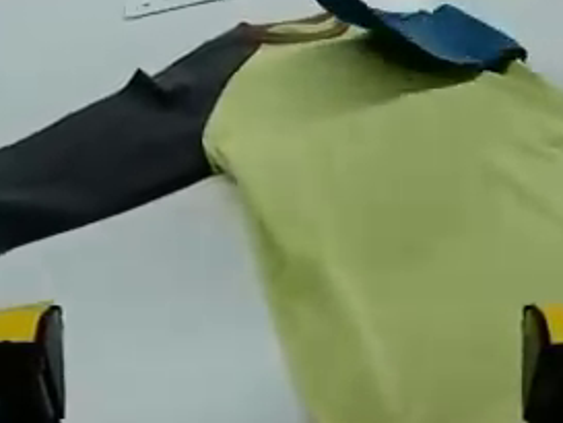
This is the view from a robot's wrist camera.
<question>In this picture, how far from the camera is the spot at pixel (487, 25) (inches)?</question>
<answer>Looks like 17.0 in.</answer>
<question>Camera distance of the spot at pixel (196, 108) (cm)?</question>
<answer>Roughly 33.5 cm from the viewpoint.</answer>
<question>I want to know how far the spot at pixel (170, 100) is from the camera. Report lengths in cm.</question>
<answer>It's about 34.3 cm away.</answer>
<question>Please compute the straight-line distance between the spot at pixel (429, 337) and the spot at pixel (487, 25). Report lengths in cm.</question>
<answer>Around 39.2 cm, point to point.</answer>
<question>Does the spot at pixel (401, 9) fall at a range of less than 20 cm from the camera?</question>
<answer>no</answer>
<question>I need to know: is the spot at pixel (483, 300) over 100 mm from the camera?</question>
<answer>yes</answer>
